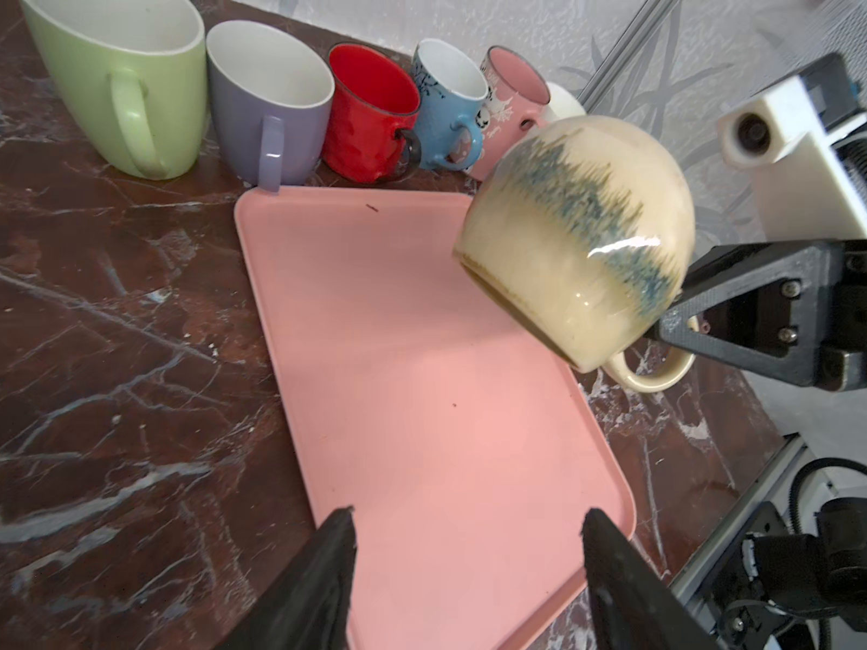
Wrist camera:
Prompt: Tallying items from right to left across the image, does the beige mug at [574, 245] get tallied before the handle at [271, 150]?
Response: yes

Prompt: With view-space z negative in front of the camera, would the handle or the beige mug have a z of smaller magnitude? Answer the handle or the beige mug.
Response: the beige mug

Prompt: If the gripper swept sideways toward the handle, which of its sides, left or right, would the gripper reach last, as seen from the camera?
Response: left

